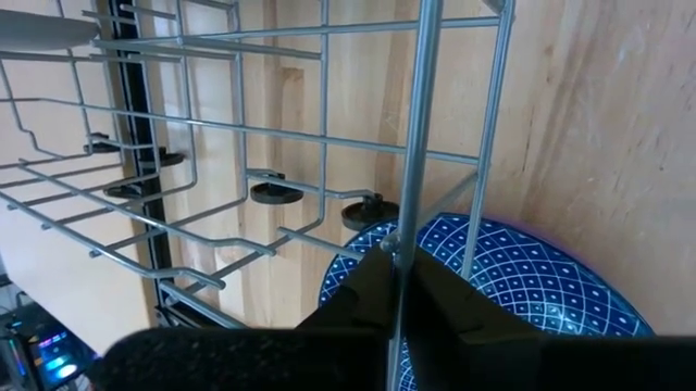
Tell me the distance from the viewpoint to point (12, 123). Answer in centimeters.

62.4 centimeters

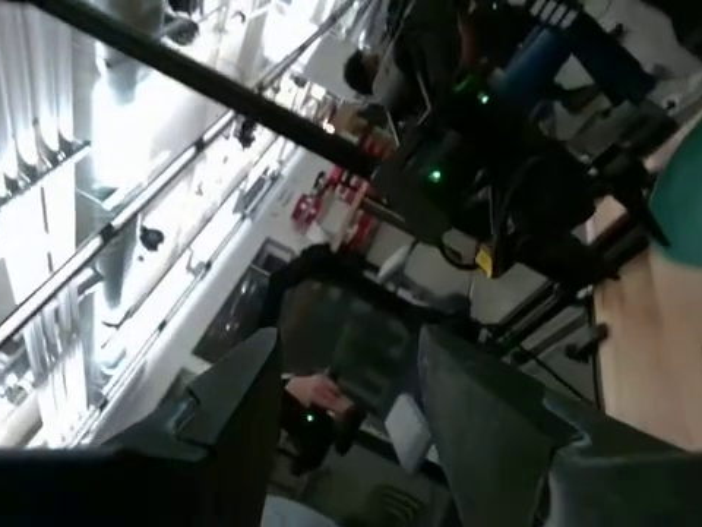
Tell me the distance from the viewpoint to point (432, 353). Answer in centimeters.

10.1 centimeters

